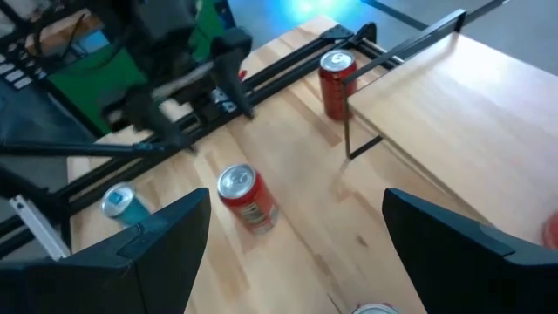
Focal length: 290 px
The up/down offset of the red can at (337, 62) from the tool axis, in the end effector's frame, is 3.5 centimetres up.
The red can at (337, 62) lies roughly 40.6 centimetres from the fingertips.
